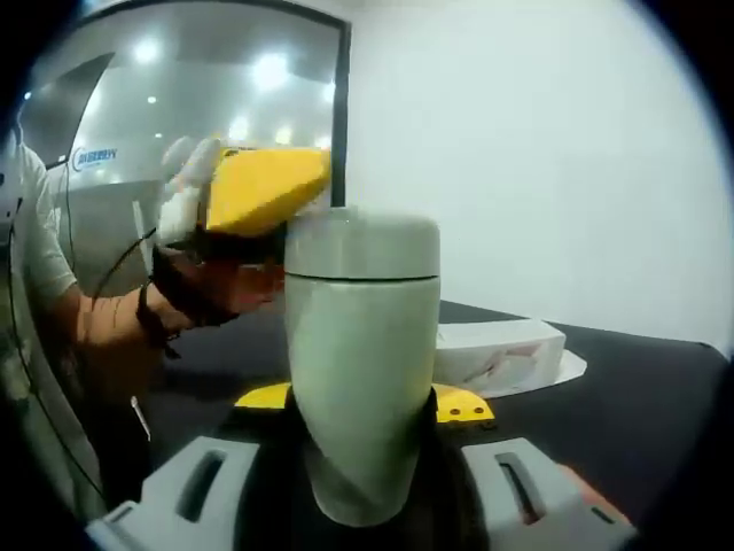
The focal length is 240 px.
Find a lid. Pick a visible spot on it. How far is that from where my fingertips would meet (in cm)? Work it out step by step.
Where the fingertips would meet: pixel (386, 374), depth ≈ 12.8 cm
Lid: pixel (335, 243), depth ≈ 6.6 cm
Ahead = object depth - fingertip depth = 6.6 - 12.8 = -6.2 cm
Right of the fingertips ≈ -2.0 cm
Down from the fingertips ≈ -6.4 cm
Total distance = √(ahead² + right² + down²) = √((-6.2)² + (-2.0)² + (-6.4)²) = 9.1 cm
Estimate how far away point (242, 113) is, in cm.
69.7
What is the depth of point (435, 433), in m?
0.068
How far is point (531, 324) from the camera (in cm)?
24.8
